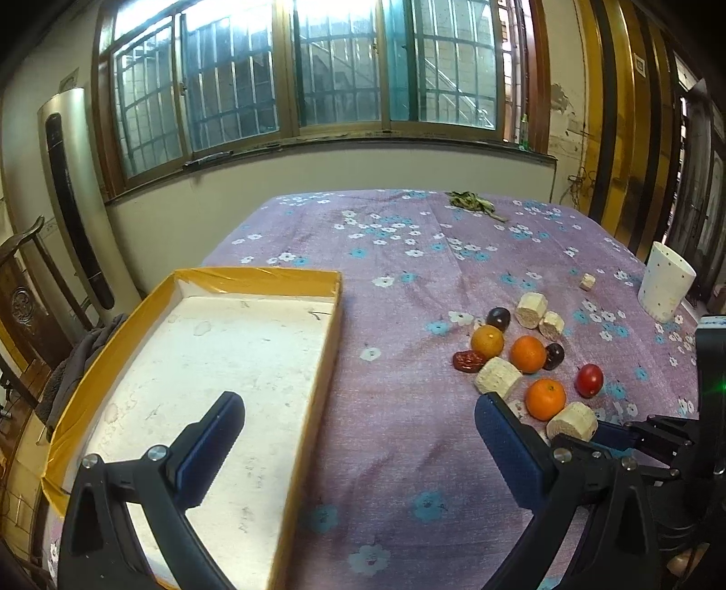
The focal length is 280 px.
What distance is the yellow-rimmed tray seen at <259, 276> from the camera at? 30.6cm
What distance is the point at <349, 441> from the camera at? 18.7cm
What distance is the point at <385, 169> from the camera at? 118.4cm
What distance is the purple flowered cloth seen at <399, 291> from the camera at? 32.9cm
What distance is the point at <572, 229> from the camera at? 49.3cm
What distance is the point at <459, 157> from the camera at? 111.8cm
